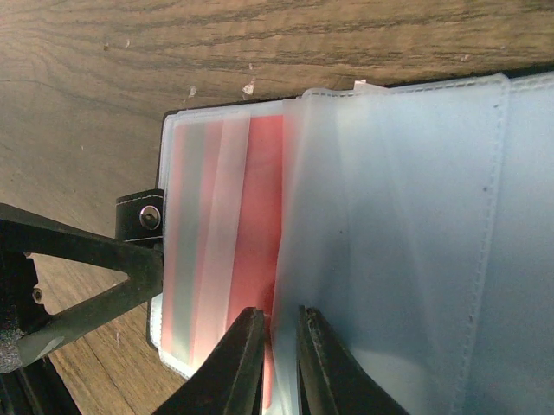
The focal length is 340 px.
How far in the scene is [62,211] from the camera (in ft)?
0.75

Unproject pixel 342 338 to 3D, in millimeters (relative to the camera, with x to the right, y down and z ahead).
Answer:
(17, 34, 86)

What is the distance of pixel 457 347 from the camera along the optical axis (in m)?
0.07

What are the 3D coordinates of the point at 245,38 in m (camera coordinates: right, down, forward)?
(-0.011, -0.061, 0.122)

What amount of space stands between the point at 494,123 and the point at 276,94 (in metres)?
0.07

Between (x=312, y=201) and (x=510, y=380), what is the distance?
0.06 meters

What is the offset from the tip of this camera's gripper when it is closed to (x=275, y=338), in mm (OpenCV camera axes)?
(-1, 3, 2)

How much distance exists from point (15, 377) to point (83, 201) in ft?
0.58

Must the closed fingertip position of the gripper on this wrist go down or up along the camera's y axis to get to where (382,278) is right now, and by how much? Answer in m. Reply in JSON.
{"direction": "up", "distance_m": 0.017}

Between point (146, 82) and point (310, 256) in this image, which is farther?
point (146, 82)

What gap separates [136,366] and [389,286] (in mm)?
140

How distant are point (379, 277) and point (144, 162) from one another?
0.13 metres

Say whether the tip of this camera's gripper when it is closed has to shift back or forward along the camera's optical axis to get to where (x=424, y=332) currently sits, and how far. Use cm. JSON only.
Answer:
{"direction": "back", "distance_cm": 2.1}

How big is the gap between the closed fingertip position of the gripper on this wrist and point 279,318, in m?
0.003

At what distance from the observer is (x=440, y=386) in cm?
7.3

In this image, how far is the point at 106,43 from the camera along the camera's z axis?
193 millimetres

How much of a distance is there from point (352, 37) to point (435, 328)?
7.9 centimetres

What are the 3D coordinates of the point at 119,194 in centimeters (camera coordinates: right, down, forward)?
(-8.2, -0.7, 17.8)

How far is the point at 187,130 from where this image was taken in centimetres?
11.9

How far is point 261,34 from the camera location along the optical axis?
4.60 inches

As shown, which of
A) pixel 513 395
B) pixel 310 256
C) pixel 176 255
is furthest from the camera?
pixel 176 255

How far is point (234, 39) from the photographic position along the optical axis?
0.13 meters

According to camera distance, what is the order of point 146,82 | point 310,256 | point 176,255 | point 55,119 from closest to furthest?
point 310,256
point 176,255
point 146,82
point 55,119

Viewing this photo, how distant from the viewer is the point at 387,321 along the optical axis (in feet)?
0.26

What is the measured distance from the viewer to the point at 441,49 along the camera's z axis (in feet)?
0.26

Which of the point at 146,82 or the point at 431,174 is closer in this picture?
the point at 431,174

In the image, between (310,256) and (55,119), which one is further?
(55,119)
